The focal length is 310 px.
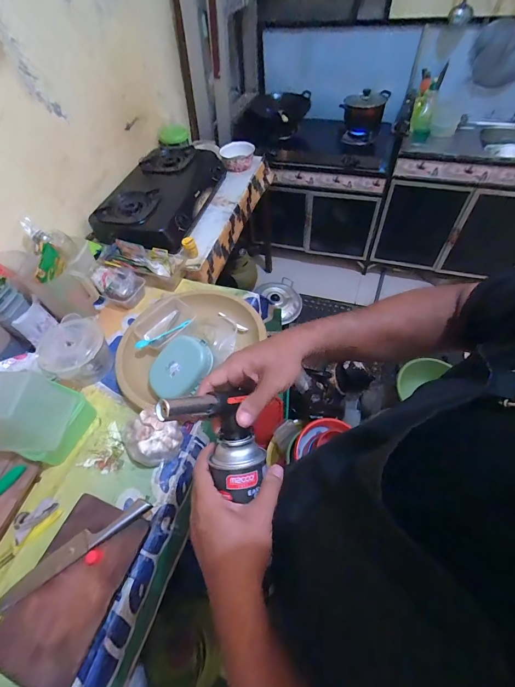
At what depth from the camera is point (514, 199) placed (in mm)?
1364

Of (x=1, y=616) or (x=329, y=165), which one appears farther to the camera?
(x=329, y=165)

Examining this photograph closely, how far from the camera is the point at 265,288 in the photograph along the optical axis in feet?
5.464

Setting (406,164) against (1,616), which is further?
(406,164)

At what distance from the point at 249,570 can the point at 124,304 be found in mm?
926

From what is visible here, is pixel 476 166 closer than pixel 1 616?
No

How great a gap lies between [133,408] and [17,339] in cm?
39.0

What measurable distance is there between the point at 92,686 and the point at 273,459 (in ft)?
2.683

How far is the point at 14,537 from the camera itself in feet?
2.187

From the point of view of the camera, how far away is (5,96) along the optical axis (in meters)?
0.876

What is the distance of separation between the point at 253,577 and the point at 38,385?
0.682 metres

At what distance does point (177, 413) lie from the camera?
0.968 ft

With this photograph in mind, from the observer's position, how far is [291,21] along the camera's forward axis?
1589 millimetres

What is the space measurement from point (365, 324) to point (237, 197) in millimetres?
1145

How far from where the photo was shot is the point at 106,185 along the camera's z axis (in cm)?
127.1

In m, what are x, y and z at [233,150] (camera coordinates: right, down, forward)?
(-0.108, -0.870, 1.415)

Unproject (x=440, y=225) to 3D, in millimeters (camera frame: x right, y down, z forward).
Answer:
(911, -586, 1561)

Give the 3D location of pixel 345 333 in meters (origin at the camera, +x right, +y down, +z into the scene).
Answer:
(0.106, -0.012, 0.376)

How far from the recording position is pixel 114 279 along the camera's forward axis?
1.001 meters

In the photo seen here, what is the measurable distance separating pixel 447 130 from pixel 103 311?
175.1cm

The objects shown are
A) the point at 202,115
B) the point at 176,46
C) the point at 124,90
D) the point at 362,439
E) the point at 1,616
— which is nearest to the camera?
the point at 362,439

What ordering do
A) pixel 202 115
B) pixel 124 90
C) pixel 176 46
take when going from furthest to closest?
1. pixel 202 115
2. pixel 176 46
3. pixel 124 90

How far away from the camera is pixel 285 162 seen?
5.172 feet
